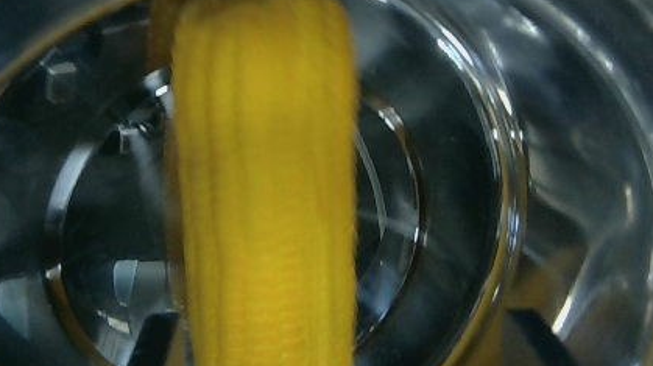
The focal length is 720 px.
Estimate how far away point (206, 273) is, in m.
0.19
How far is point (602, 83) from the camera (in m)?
0.18
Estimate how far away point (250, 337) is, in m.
0.20
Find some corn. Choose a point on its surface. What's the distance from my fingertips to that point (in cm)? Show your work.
Where the fingertips would meet: at (338, 343), depth: about 16.0 cm
Corn: at (264, 66), depth: about 18.0 cm
Forward = object depth - fingertip depth = 18.0 - 16.0 = 2.0 cm
Right of the fingertips: about -1.7 cm
Down from the fingertips: about -6.2 cm
Distance = sqrt(forward^2 + right^2 + down^2) = sqrt(2.0^2 + (-1.7)^2 + (-6.2)^2) = 6.7 cm
